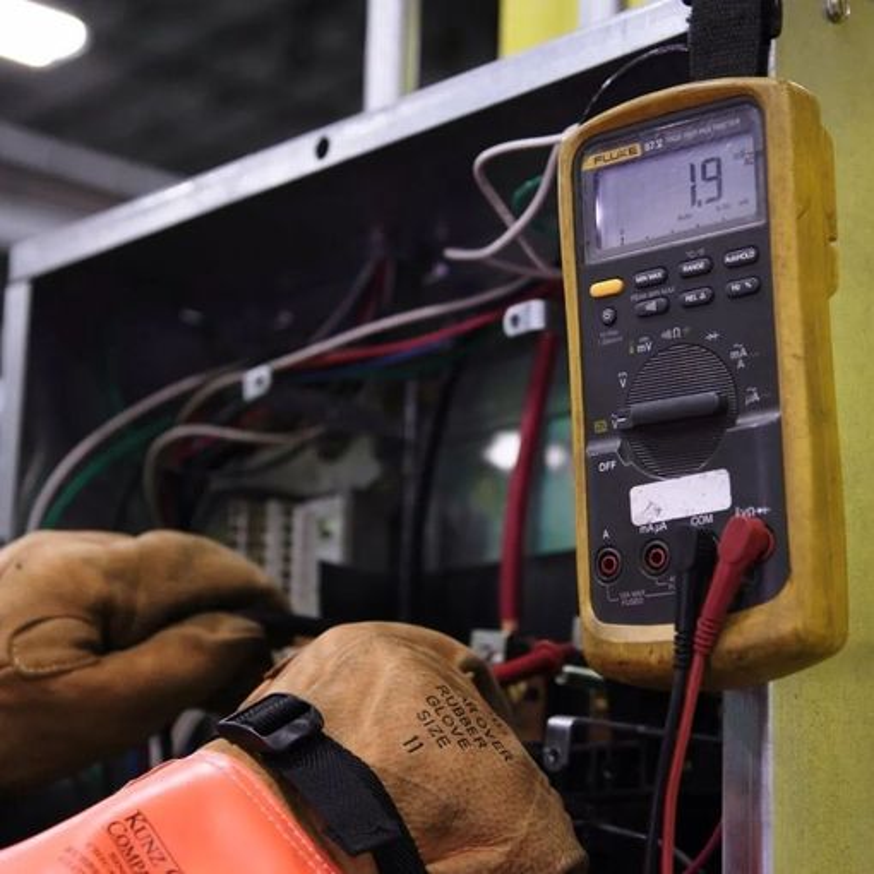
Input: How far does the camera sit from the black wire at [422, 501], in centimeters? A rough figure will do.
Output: That's 101 centimeters.
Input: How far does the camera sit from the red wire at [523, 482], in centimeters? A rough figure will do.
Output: That's 92 centimeters.
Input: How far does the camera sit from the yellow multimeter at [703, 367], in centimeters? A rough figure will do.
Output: That's 68 centimeters.
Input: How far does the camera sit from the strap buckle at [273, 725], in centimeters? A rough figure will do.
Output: That's 68 centimeters.
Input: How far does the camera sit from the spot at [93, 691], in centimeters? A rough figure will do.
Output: That's 81 centimeters.
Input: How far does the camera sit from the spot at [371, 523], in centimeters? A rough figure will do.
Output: That's 106 centimeters.
